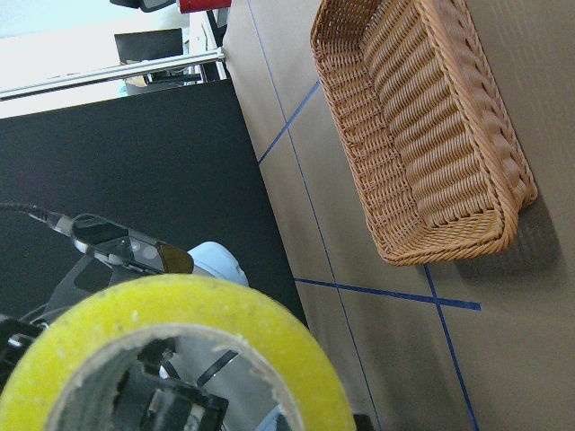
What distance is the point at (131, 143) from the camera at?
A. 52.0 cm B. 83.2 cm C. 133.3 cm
C
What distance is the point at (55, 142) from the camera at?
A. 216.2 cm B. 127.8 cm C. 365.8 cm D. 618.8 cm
B
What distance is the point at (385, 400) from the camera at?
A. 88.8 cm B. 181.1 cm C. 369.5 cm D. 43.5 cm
A
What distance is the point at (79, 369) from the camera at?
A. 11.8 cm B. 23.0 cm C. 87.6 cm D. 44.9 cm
A
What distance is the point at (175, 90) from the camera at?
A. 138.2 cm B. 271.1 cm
A
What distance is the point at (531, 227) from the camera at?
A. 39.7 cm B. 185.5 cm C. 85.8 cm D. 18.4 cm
A
